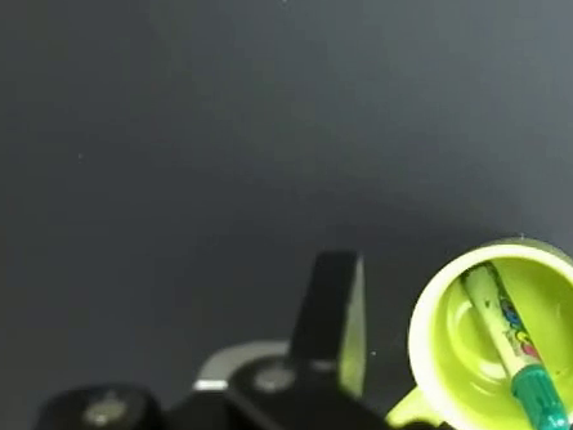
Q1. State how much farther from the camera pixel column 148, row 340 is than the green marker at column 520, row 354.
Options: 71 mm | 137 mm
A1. 137 mm

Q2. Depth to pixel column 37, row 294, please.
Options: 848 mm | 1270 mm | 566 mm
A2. 566 mm

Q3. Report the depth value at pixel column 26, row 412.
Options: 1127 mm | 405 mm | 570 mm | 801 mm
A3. 570 mm

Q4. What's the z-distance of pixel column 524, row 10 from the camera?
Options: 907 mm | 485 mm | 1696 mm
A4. 485 mm

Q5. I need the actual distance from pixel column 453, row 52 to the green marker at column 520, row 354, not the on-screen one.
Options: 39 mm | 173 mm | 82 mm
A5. 173 mm

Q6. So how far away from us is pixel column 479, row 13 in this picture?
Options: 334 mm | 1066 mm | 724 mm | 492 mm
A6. 492 mm

